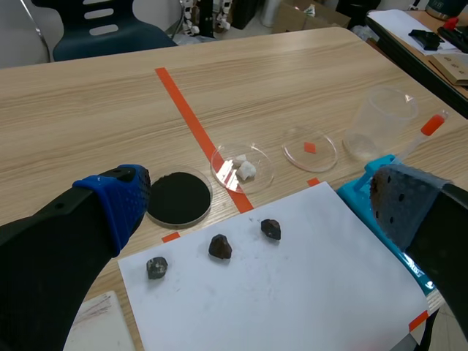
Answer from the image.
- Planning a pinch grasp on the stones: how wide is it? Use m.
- I'd put it at 0.024m.
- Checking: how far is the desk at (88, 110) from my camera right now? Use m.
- The depth is 0.435m.
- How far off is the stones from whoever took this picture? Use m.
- Close to 0.320m.
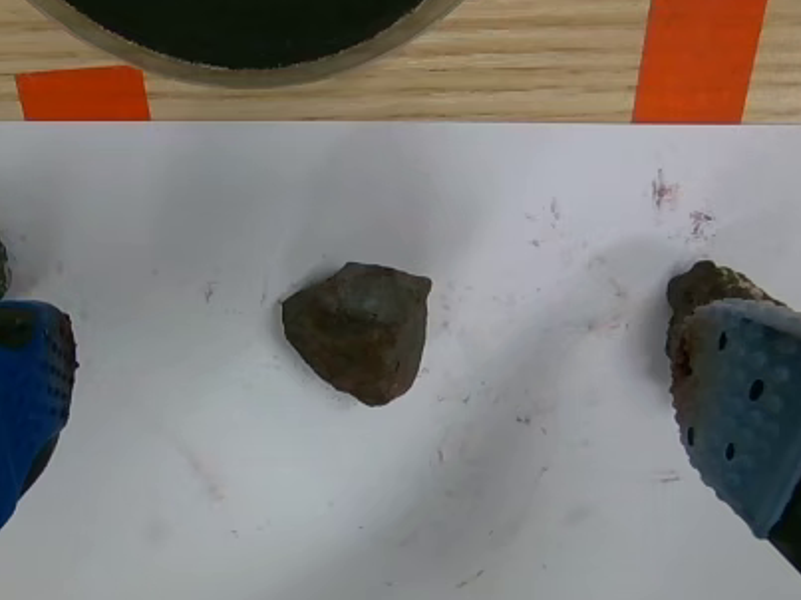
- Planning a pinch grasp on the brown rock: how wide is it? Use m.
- I'd put it at 0.025m.
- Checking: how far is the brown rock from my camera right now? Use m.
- The depth is 0.126m.
